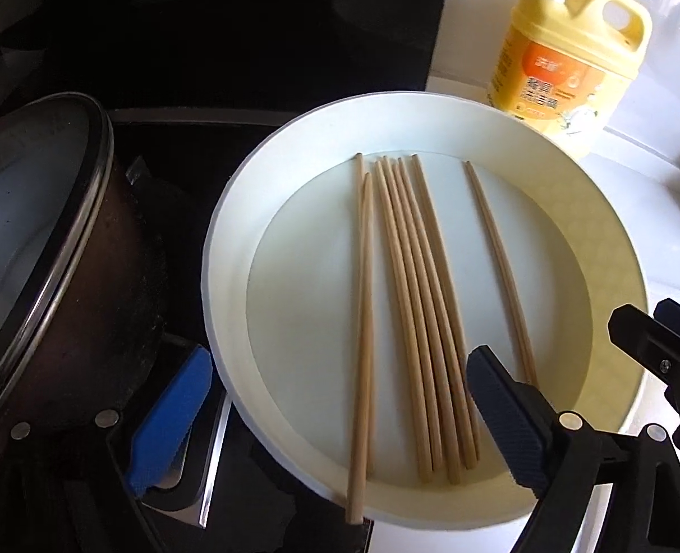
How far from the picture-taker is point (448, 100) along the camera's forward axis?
0.238 m

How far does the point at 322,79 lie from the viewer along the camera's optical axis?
282 millimetres

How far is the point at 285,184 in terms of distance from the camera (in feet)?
0.791

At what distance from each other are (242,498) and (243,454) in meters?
0.031

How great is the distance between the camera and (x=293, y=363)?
200mm

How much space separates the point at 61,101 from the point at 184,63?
199 mm

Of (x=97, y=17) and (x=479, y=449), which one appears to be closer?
(x=479, y=449)

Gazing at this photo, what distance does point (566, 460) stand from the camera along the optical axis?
57 mm

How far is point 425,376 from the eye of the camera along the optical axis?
0.197m

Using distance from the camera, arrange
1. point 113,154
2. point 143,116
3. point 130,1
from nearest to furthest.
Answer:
point 113,154, point 130,1, point 143,116

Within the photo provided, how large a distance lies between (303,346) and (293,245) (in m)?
0.071

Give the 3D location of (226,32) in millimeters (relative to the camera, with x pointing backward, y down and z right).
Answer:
(-243, -220, -105)

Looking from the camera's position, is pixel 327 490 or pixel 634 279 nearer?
pixel 327 490

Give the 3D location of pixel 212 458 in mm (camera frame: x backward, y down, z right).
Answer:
(-190, 119, -82)

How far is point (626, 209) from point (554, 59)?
0.223 m

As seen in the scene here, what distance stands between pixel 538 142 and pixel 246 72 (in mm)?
274

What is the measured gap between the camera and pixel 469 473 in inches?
6.76

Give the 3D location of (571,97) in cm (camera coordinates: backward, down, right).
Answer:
(-22.9, -15.9, 21.3)

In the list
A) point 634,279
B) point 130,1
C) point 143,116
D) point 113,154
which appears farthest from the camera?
point 143,116

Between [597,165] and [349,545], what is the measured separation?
1.574 ft

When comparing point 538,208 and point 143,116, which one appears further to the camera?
point 143,116

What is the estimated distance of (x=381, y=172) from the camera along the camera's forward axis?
265 millimetres

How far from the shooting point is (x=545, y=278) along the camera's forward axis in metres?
0.233
